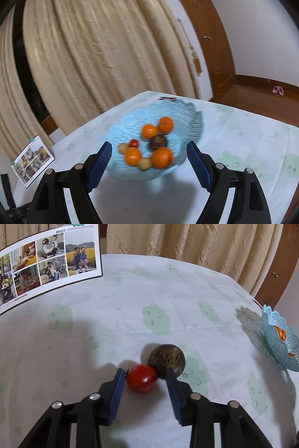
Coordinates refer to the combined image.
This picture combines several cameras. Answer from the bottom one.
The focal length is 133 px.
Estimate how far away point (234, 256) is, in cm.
60.0
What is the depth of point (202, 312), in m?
0.239
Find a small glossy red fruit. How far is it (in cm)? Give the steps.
Pixel: (141, 379)
Endpoints: (126, 375), (156, 382)
Size in the image = sqrt((156 - 126)**2 + (382 - 375)**2) = 31 px
True size ~ 2.8 cm
Depth = focal length * true size / size in the image = 133 * 2.8 / 31 = 12.0 cm
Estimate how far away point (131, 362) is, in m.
0.147
